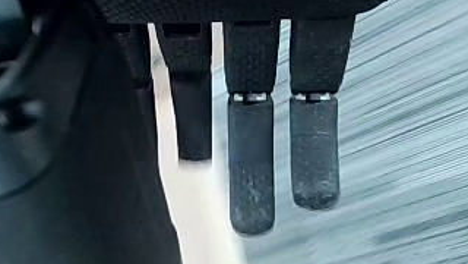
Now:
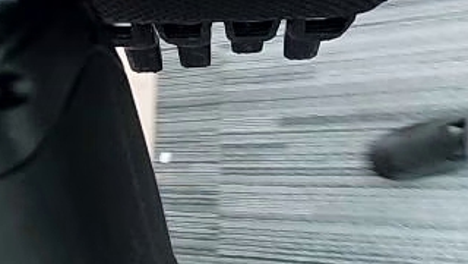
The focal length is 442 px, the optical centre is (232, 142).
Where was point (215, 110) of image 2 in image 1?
[305, 245]
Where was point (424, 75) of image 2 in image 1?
out of view
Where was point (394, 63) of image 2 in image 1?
out of view
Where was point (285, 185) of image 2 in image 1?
out of view
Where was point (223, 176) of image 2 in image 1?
out of view
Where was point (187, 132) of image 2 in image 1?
out of view
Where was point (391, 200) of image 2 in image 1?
out of view
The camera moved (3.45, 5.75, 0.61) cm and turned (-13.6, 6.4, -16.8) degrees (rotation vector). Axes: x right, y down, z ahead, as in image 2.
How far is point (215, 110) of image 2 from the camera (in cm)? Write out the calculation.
In image 1: (305, 245)
Lens distortion: small
With the camera's turn undone = (305, 245) rotated by (13.6, -6.4, 16.8) degrees = (238, 148)
Parallax in y = 148 - 110 = 38 px
Pixels from centre = 148 - 142 = 6 px
Depth = (focal length · move down - pixels from centre · move ahead) / parallax = (442 · 5.75 - 6 · 0.61) / 38 = (2541.5 - 3.66) / 38 = 2537.84 / 38 = 66.8 cm
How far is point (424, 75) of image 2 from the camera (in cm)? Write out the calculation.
In image 1: out of view, so can't triangulate
Estimated depth ≈ 54.9 cm
